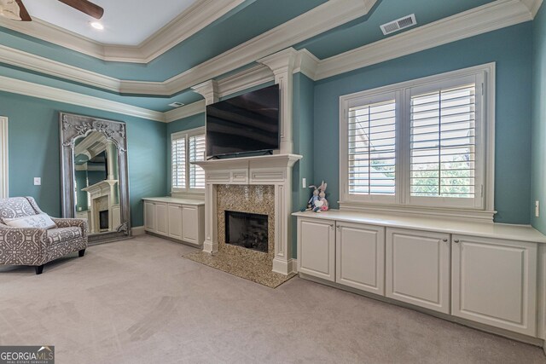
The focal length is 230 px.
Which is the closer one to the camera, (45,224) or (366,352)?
(366,352)

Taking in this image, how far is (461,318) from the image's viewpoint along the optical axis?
2.07 meters

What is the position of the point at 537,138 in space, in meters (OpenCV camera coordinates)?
(2.30, -0.38, 2.03)

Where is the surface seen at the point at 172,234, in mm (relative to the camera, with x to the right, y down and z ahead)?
(-2079, 1097, 4820)

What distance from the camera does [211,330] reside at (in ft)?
6.55

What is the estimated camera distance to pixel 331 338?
1.89m

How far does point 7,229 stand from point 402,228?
4.96 m

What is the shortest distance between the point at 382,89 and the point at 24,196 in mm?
5926

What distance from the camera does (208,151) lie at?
13.4ft

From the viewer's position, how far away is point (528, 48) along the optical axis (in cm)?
218

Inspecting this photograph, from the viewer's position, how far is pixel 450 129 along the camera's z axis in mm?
2467

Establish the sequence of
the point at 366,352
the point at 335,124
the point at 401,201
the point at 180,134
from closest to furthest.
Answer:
1. the point at 366,352
2. the point at 401,201
3. the point at 335,124
4. the point at 180,134

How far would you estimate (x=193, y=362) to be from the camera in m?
1.64

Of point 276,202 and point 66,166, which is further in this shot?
point 66,166

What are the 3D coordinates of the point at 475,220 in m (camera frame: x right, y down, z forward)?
(2.07, 0.39, 2.37)

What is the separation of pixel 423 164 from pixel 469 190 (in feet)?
1.63

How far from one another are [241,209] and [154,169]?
3.21 m

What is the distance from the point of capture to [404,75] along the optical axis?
9.11 feet

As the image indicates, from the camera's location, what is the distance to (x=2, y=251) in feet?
10.4

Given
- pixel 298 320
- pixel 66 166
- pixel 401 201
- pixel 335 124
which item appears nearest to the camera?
pixel 298 320

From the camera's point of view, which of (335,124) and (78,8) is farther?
(335,124)

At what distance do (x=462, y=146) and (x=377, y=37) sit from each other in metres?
1.57

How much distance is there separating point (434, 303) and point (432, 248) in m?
0.51
